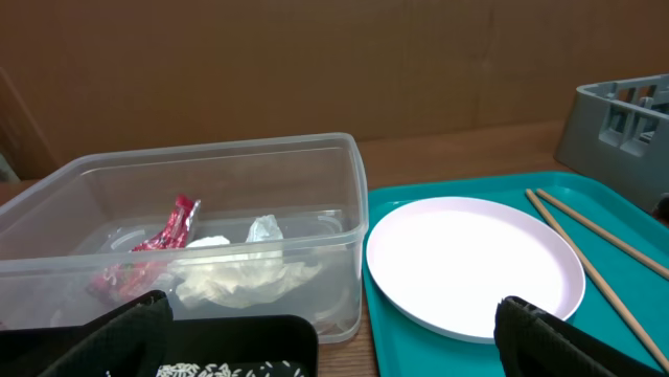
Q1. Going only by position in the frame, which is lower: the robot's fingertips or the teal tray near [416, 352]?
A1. The teal tray near [416, 352].

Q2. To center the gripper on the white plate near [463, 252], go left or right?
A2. Right.

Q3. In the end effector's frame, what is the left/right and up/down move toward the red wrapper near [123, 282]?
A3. Left: 14.8 centimetres, down: 9.1 centimetres.

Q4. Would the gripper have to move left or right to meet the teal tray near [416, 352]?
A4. Right.

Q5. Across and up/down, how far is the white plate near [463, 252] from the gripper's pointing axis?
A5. Right: 12.9 centimetres, down: 13.5 centimetres.

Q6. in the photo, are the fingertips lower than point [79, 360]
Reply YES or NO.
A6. NO.

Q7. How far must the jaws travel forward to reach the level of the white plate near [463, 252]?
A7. 20.8 centimetres.

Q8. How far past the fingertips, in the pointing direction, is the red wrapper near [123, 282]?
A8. 11.3 centimetres.

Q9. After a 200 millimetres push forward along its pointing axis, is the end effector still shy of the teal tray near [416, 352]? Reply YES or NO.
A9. NO.

